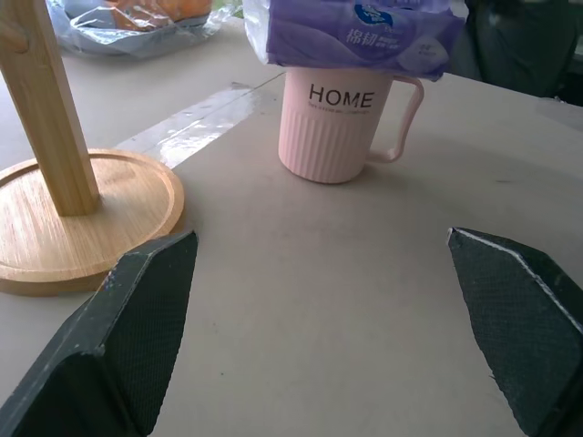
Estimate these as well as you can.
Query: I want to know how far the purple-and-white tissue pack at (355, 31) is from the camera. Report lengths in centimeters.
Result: Looks like 20.0cm.
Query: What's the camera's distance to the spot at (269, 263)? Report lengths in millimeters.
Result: I'd estimate 223mm.
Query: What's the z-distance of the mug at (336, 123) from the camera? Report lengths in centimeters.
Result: Maybe 25.5cm.
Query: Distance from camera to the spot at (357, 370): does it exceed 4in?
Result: yes
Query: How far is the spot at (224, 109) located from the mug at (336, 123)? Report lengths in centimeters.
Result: That's roughly 16.7cm.
